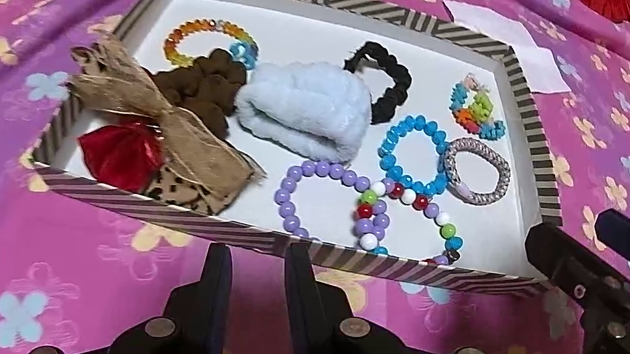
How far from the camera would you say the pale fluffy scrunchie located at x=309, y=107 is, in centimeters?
22.9

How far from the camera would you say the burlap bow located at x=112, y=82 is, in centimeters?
19.9

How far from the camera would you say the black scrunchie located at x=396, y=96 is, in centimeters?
27.4

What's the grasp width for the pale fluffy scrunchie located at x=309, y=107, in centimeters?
8.0

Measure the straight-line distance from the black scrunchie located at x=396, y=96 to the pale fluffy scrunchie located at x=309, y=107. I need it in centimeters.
8.7

